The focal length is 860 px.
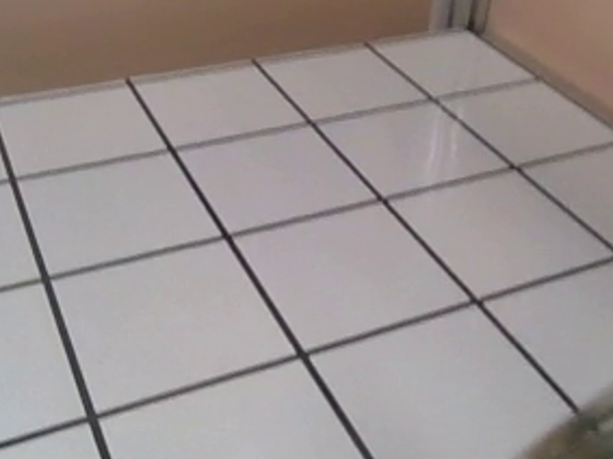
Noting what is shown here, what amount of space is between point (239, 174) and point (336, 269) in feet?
0.353

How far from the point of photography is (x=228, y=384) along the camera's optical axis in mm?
393

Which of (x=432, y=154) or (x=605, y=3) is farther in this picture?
(x=605, y=3)

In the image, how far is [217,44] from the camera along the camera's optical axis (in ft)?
2.301

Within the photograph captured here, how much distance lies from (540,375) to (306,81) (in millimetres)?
317

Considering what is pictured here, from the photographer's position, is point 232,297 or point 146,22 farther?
point 146,22

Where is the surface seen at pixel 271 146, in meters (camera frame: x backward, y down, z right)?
(-0.563, -0.055, -0.023)

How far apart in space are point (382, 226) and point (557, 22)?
310 millimetres

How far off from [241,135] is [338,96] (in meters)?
0.093

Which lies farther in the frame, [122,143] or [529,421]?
[122,143]

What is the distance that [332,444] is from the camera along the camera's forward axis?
368 mm

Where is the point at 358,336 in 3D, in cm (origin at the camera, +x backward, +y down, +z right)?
(-42.2, 5.2, 2.5)

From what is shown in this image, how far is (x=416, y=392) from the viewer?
0.394 meters

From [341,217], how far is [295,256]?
47 millimetres

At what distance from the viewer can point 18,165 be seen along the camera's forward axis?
20.79 inches

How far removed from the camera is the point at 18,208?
1.615 ft

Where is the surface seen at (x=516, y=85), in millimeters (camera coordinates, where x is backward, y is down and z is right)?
(-653, -111, 162)

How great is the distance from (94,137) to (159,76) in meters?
0.097

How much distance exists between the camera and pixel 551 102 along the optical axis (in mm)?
632

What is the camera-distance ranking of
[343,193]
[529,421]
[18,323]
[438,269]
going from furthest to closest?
[343,193], [438,269], [18,323], [529,421]

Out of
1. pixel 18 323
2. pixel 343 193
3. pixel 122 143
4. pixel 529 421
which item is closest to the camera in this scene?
pixel 529 421

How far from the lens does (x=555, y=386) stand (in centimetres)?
40.2

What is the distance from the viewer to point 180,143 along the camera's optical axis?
1.836 ft
